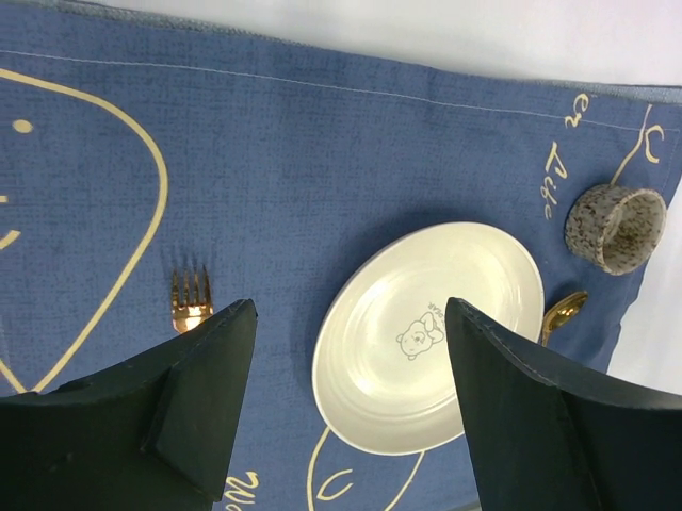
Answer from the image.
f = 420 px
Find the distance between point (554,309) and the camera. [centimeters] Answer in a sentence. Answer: The distance from the camera to point (554,309) is 37.4 centimeters.
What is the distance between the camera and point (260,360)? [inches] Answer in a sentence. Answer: Relative to the camera, point (260,360) sits at a depth of 11.5 inches.
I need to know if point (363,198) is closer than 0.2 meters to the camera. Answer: no
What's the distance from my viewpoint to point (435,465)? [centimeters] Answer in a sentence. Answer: The range from the camera to point (435,465) is 40.4 centimeters.
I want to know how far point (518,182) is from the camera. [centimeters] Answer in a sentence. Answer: The distance from the camera to point (518,182) is 31.3 centimeters.
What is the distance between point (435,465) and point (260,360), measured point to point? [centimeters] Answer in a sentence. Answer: From point (435,465) to point (260,360) it is 22.7 centimeters.
